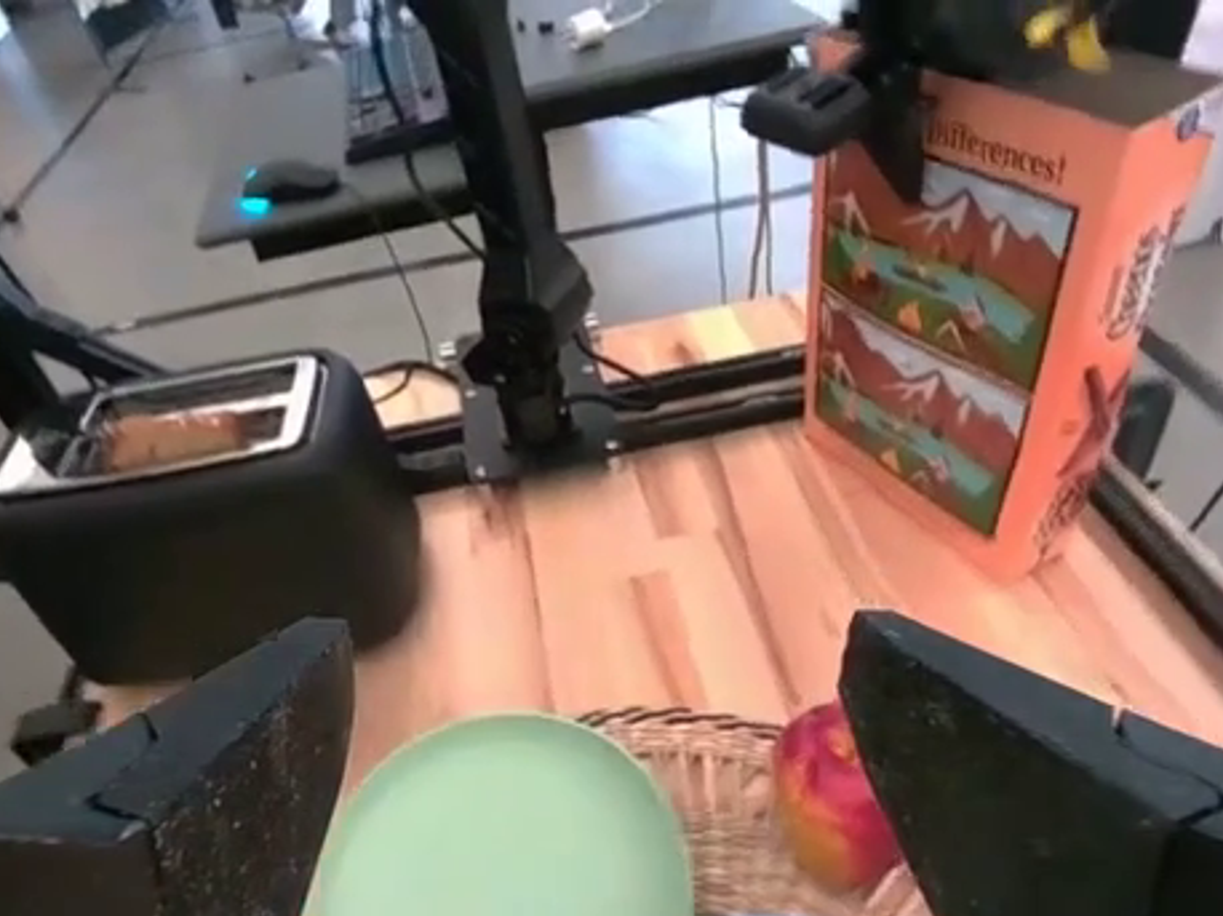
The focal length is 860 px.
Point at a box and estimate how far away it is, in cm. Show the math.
Position in the image: (981, 289)
Edges: (812, 229), (1139, 338)
Apparent span = sqrt((1139 - 812)^2 + (338 - 229)^2) = 345 px
Real span: about 20.0 cm
Depth = focal length * real span / apparent span = 860 * 20.0 / 345 = 49.9 cm
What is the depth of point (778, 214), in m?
2.64
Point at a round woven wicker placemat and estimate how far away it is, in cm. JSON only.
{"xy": [703, 751], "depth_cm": 50.5}
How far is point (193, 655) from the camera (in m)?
0.59
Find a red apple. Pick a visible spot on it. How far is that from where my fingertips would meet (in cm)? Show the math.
Where the fingertips would meet: pixel (611, 632), depth: about 10.9 cm
Red apple: pixel (834, 818), depth: about 39.3 cm
Ahead = object depth - fingertip depth = 39.3 - 10.9 = 28.4 cm
Right of the fingertips: about 13.0 cm
Down from the fingertips: about 13.4 cm
Total distance = sqrt(ahead^2 + right^2 + down^2) = sqrt(28.4^2 + 13.0^2 + 13.4^2) = 34.0 cm
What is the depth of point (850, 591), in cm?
57.7
